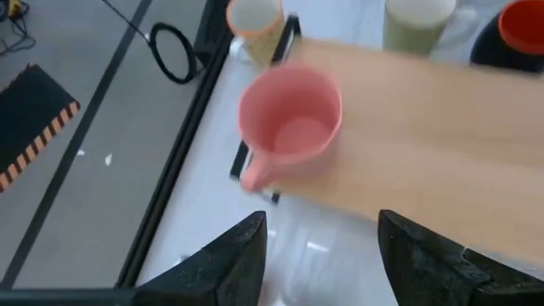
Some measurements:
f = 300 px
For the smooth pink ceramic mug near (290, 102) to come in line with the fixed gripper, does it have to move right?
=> yes
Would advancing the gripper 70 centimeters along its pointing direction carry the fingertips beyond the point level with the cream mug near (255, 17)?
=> yes
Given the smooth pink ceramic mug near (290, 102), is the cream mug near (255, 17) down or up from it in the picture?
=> up
